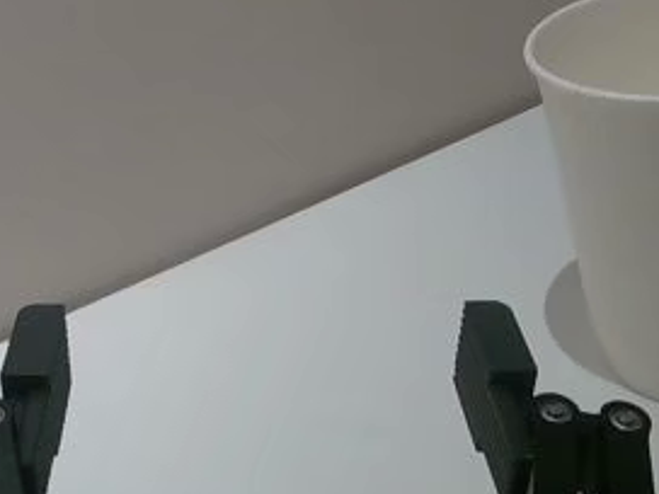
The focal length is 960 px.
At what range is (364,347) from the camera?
365mm

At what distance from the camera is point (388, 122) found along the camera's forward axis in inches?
18.43

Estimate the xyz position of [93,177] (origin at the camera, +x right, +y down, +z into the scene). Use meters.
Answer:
(-0.102, -0.030, 0.402)

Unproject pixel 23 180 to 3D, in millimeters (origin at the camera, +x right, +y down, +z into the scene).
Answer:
(-128, -27, 387)

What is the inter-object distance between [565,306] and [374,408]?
0.083 metres

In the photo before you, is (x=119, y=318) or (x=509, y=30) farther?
(x=509, y=30)

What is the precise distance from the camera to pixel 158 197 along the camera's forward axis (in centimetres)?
42.2

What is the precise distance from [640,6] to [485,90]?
0.183 meters

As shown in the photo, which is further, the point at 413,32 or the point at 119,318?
the point at 413,32

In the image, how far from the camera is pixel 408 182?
462mm

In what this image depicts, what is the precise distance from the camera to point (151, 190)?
41.9 cm

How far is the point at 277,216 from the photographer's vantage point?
1.505ft

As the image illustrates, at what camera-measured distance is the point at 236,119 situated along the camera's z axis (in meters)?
0.425

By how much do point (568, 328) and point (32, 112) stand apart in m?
0.221

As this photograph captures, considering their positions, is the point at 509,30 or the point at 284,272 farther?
the point at 509,30

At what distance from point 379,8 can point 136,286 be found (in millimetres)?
169

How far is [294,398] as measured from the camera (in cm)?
34.9

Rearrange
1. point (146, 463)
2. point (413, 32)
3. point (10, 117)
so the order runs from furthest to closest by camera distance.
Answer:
point (413, 32) > point (10, 117) > point (146, 463)

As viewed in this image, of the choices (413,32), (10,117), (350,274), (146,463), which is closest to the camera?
(146,463)

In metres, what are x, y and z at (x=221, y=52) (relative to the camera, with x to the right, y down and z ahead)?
(-0.047, -0.085, 0.408)

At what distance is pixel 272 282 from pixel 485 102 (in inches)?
6.26

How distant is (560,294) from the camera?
37.0cm

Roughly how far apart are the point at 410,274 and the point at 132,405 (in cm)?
12.3
